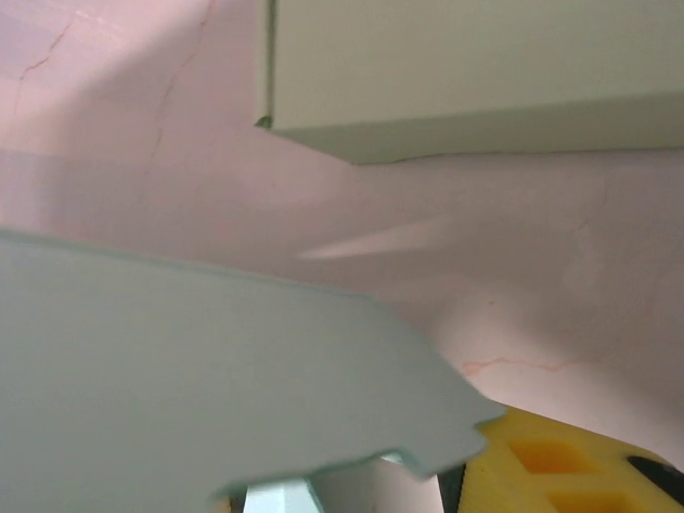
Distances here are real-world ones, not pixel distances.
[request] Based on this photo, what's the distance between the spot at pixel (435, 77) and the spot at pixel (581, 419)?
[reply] ~8.8 cm
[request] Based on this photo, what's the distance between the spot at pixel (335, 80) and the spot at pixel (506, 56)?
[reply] ~3.4 cm
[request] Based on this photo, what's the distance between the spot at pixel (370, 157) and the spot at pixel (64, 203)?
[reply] ~21.3 cm
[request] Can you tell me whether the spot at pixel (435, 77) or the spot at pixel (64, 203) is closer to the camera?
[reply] The spot at pixel (435, 77)
